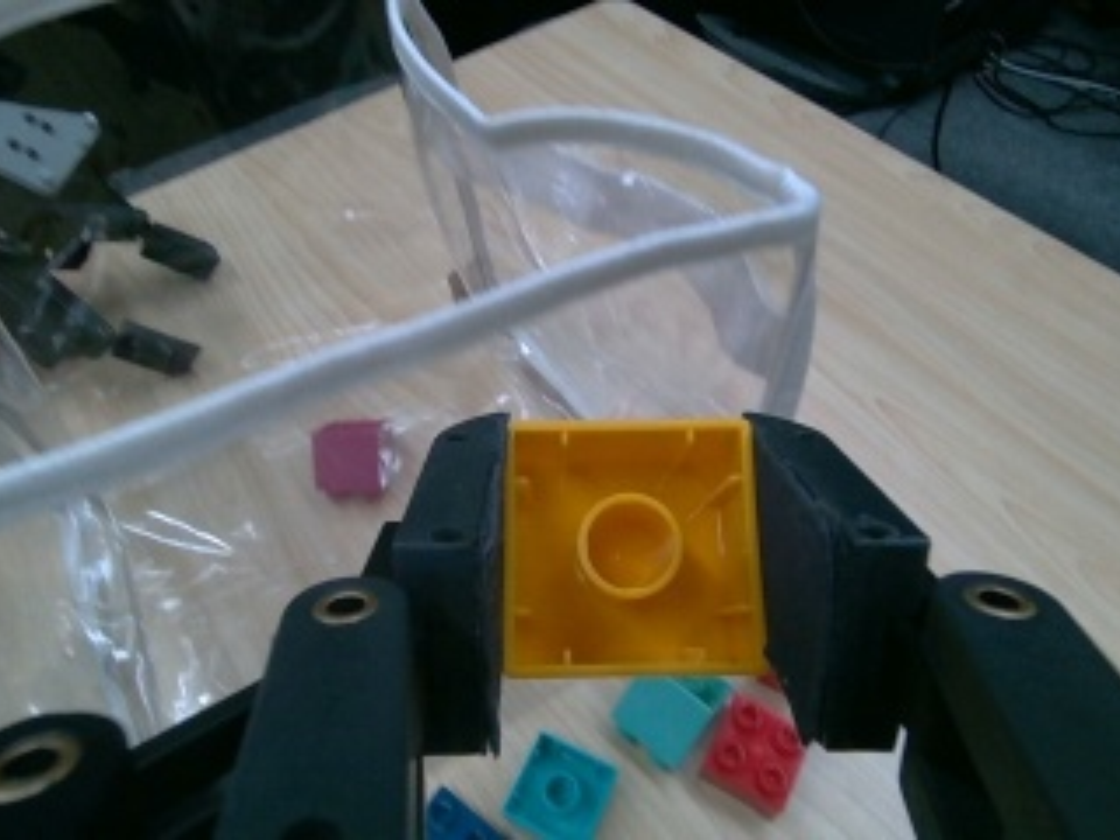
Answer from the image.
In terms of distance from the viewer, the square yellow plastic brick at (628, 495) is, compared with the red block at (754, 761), closer.
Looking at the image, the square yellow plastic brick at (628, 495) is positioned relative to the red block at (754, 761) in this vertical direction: up.
